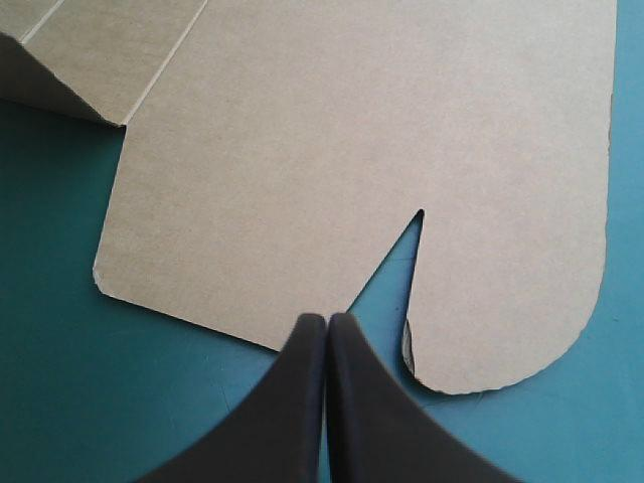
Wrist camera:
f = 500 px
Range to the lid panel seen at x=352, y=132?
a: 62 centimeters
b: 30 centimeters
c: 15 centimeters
b

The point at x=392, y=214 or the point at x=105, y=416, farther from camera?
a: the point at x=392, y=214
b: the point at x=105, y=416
a

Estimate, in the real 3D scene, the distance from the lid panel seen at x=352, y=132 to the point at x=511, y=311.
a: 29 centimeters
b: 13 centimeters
b

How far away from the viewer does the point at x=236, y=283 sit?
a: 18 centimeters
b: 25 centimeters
b

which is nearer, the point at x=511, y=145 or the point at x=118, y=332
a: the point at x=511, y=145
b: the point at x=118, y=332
b

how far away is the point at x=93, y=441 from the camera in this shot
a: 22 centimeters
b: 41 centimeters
a

